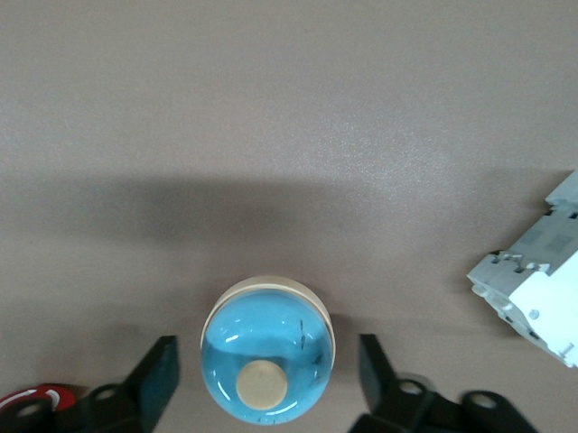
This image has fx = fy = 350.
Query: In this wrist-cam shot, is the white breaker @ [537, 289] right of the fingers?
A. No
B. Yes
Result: B. Yes
